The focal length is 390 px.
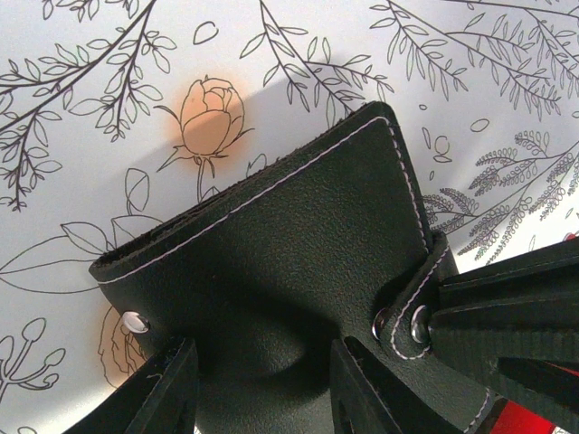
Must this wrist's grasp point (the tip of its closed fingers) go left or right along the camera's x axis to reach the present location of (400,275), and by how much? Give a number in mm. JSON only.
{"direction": "right", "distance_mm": 35}

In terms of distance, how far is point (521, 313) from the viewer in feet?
0.288

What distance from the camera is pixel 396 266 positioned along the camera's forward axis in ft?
0.344

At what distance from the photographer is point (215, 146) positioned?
0.316 ft

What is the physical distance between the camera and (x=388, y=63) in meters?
0.113

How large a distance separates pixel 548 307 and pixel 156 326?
84 millimetres

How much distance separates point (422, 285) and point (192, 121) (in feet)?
0.236

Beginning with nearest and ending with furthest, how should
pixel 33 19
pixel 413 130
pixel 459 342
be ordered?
pixel 33 19 → pixel 459 342 → pixel 413 130

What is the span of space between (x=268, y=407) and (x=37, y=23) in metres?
0.103

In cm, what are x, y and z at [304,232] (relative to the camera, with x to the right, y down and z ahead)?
(0.3, 0.4, 9.3)

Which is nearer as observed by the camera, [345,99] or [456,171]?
[345,99]

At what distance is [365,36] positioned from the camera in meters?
0.109

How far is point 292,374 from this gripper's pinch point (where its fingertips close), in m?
0.010

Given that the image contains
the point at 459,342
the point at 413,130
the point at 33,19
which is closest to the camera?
the point at 33,19

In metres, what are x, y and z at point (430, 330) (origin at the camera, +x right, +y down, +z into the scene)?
(0.036, 0.029, 0.103)

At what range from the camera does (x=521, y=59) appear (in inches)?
5.26

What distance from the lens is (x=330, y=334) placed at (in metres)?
0.101

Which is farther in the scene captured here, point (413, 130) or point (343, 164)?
point (413, 130)

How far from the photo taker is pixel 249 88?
9.7 centimetres

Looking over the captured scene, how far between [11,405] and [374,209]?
98mm

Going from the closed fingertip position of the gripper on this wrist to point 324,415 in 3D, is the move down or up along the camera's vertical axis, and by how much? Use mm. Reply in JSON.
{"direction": "down", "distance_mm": 20}

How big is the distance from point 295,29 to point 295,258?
5.8 cm

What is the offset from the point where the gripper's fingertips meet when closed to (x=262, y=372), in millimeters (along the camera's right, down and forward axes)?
(-1, 4, 2)

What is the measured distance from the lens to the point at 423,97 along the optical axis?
120mm

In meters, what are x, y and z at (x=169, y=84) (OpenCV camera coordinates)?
(-0.028, -0.031, 0.089)

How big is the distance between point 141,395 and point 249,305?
0.033 metres

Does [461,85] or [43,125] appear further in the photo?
[461,85]
